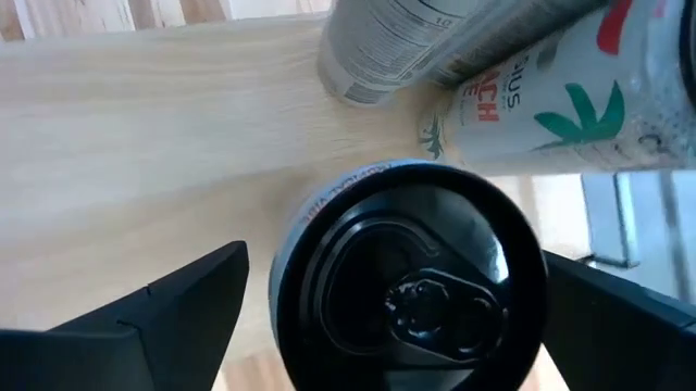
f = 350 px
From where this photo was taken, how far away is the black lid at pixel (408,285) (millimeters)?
approx. 80 millimeters

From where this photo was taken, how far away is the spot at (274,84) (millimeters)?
approx. 210 millimeters

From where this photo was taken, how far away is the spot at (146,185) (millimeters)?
approx. 196 millimeters

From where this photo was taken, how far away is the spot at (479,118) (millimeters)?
approx. 158 millimeters

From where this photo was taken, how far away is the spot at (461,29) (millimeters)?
approx. 110 millimeters

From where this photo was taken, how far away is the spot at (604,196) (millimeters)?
approx. 248 millimeters

